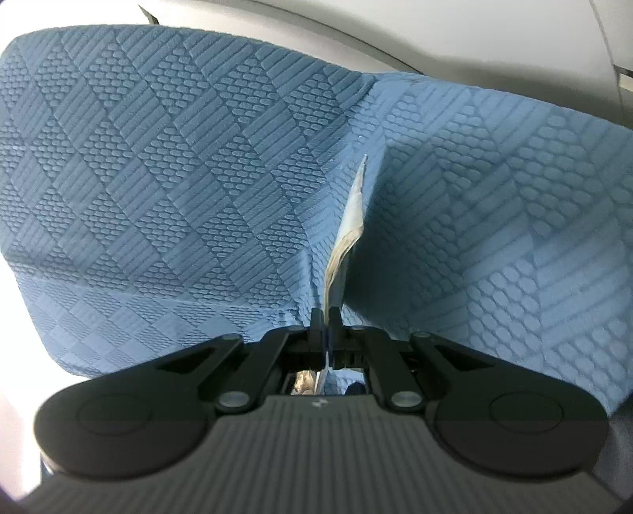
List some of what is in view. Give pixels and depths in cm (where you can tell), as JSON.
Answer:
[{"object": "booklet", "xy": [348, 233]}, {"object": "cover", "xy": [178, 158], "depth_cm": 30.1}]

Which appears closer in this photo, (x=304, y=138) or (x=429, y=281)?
(x=429, y=281)

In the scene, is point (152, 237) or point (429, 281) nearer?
point (429, 281)

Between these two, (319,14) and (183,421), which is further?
(319,14)

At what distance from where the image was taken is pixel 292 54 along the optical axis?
27.7 centimetres

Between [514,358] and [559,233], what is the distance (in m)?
0.08

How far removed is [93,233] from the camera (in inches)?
11.73

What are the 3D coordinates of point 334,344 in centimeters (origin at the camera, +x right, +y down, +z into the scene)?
(0.5, 3.4, 9.5)

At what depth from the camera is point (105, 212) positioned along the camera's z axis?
294mm

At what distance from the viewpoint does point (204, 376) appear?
0.06 metres

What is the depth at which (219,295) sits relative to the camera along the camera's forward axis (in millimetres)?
395

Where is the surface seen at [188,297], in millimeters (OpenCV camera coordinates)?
(-187, 78, 381)

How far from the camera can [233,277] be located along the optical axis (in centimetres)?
39.5

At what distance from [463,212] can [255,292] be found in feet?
1.02

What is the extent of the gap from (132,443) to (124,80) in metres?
0.34

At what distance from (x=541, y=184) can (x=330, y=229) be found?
26.8 centimetres

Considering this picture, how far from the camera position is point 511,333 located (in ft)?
0.47

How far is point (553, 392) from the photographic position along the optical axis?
0.152 feet
